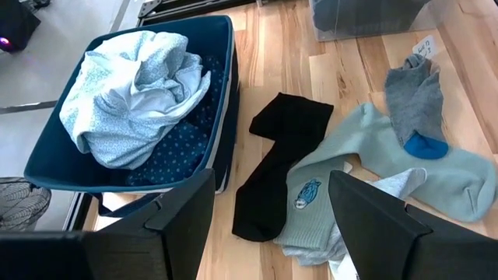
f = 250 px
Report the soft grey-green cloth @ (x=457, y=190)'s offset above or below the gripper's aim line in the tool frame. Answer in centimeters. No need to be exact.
Go 11 cm down.

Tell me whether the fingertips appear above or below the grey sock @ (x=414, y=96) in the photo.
The fingertips appear below the grey sock @ (x=414, y=96) in the photo.

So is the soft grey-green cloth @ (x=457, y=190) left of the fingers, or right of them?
I'm going with right.

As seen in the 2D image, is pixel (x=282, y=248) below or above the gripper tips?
In the 2D image, pixel (x=282, y=248) is below the gripper tips.

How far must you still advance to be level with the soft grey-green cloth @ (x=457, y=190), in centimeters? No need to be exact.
The soft grey-green cloth @ (x=457, y=190): 18 cm.

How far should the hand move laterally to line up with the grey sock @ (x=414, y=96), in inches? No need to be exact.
9 in to the right.

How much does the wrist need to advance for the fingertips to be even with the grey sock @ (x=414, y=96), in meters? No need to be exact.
Still 0.28 m.

